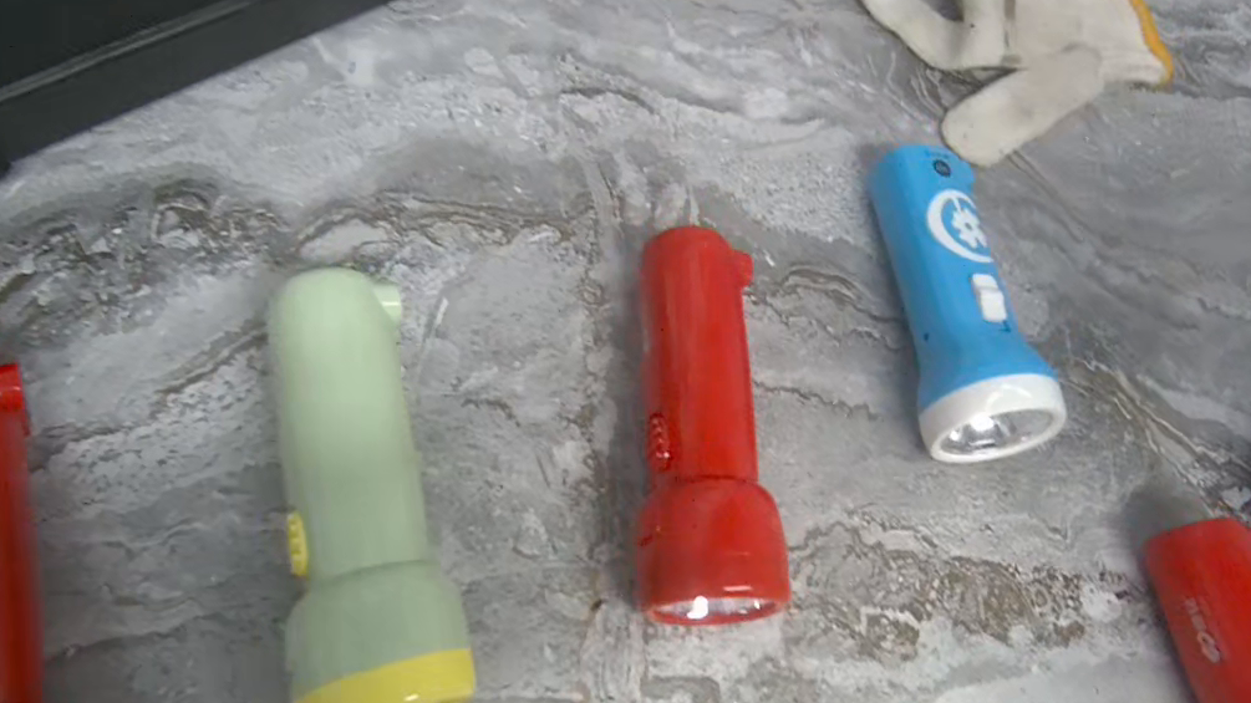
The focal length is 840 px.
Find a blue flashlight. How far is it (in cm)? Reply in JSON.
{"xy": [992, 395], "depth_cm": 27.9}
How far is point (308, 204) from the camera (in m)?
0.288
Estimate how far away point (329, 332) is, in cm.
23.9
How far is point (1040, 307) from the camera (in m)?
0.357
